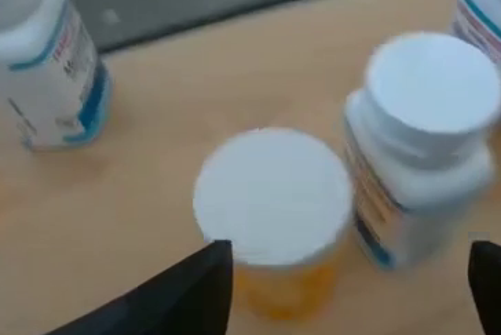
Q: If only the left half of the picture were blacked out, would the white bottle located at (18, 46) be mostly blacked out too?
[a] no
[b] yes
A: b
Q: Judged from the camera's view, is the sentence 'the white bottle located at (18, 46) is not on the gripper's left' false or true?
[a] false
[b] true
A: a
